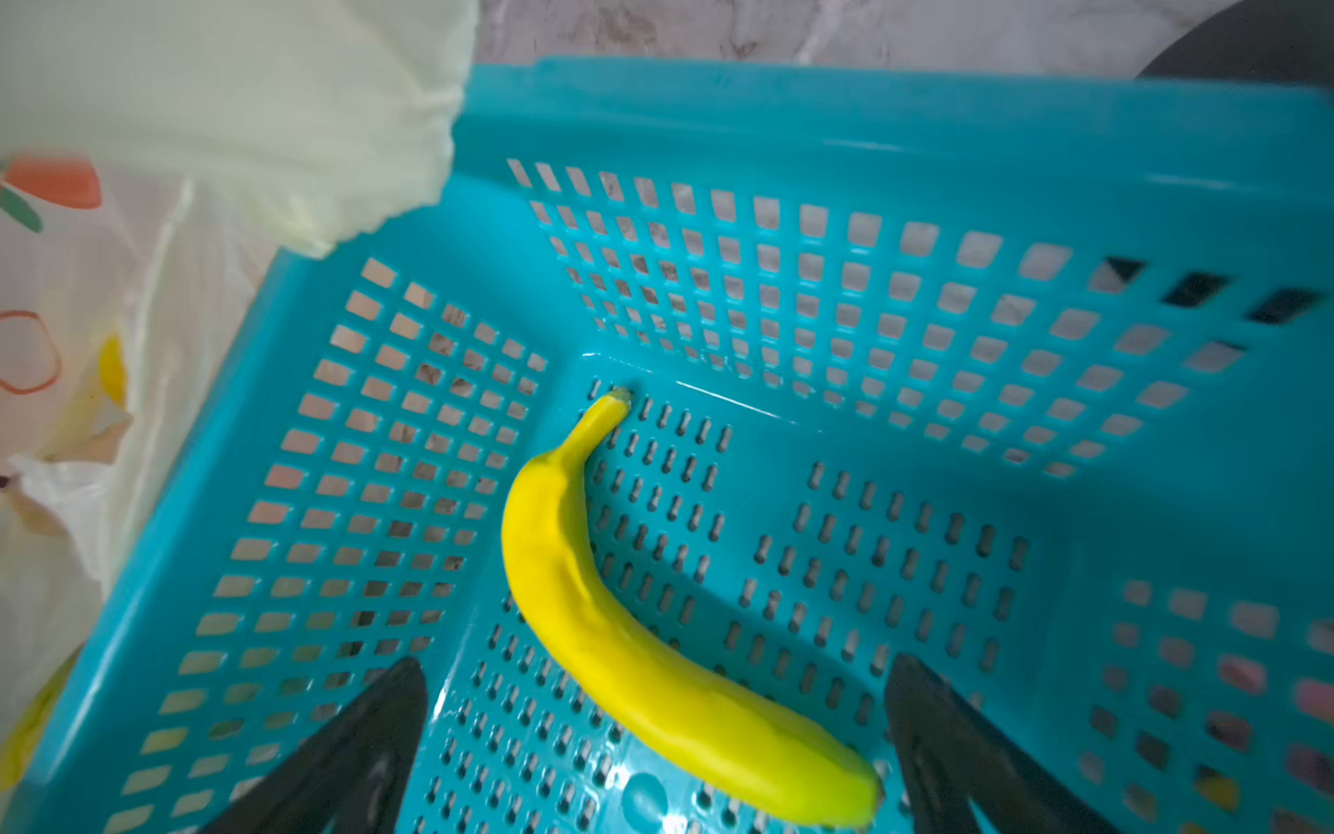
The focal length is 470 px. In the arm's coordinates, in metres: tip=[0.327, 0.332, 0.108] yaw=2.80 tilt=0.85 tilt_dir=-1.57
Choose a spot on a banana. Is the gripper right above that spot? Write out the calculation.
Banana: pixel (720, 731)
Where the gripper would land: (732, 635)
Error right in the image ~ 0.001 m
Error up in the image ~ -0.021 m
Image right, in the arm's axes = (cos(yaw), sin(yaw)) = (cos(2.80), sin(2.80)) = (-0.942, 0.335)
Image up, in the arm's axes = (-sin(yaw), cos(yaw)) = (-0.335, -0.942)
Move = error right * image right + error up * image up = 0.001 * (-0.942, 0.335) + (-0.021) * (-0.335, -0.942) = (0.006, 0.020) m
New position = tip + move = (0.327, 0.332) + (0.006, 0.020) = (0.333, 0.352) m
Distance to move = sqrt(0.006**2 + 0.020**2) = 0.021 m
Lined up (within 0.02 m)? 0.021 >= 0.02, so no
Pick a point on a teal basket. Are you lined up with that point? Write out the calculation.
Teal basket: pixel (956, 314)
Where the gripper would land: (732, 635)
Error right in the image ~ 0.069 m
Error up in the image ~ 0.070 m
Image right, in the arm's axes = (cos(yaw), sin(yaw)) = (cos(2.80), sin(2.80)) = (-0.942, 0.335)
Image up, in the arm's axes = (-sin(yaw), cos(yaw)) = (-0.335, -0.942)
Move = error right * image right + error up * image up = 0.069 * (-0.942, 0.335) + 0.070 * (-0.335, -0.942) = (-0.088, -0.043) m
New position = tip + move = (0.327, 0.332) + (-0.088, -0.043) = (0.239, 0.289) m
Distance to move = sqrt((-0.088)**2 + (-0.043)**2) = 0.098 m
Lined up (within 0.02 m)? 0.098 >= 0.02, so no
